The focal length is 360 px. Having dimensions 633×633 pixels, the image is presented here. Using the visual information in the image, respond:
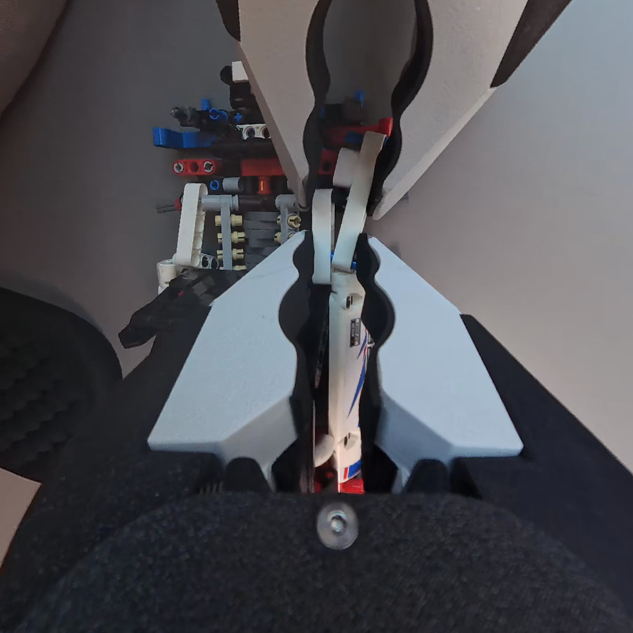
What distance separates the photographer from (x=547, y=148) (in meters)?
0.148

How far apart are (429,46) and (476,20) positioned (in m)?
0.012

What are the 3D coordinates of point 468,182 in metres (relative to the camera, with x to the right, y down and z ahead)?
(0.073, -0.065, 0.161)

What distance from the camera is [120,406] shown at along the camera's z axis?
7.5 centimetres

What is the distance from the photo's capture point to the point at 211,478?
0.066m

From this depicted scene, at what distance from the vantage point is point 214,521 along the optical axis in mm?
55

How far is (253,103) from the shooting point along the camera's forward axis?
15.5cm

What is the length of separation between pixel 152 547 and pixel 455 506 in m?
0.041

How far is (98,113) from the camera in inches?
8.00

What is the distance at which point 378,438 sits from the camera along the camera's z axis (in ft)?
0.263

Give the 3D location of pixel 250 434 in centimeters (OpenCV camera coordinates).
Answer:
(-1.2, 2.0, 7.0)

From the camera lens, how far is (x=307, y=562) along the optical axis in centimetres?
5.1

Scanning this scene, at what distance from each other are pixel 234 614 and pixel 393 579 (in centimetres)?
1.9

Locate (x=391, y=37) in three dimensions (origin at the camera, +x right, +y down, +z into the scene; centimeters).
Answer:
(3.5, -13.1, 15.0)

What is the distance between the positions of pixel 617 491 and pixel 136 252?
0.238 m

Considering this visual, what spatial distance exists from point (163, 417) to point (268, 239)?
0.110 m

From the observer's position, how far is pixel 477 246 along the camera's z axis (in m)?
0.169

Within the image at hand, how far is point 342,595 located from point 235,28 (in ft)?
0.387
